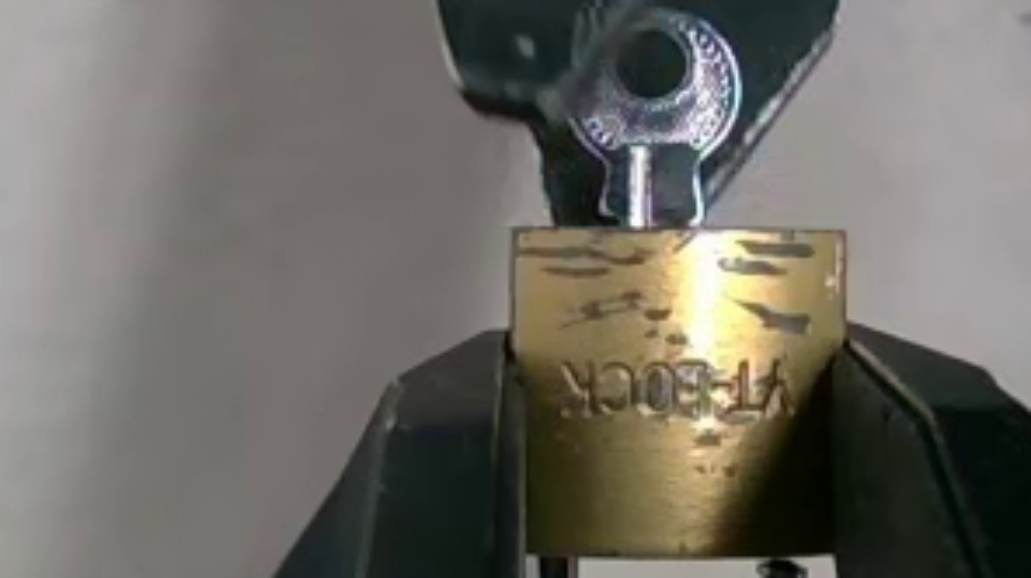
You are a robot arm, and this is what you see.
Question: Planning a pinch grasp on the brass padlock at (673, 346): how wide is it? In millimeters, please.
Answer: 20 millimeters

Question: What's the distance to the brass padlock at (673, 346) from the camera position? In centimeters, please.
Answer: 9.3 centimeters

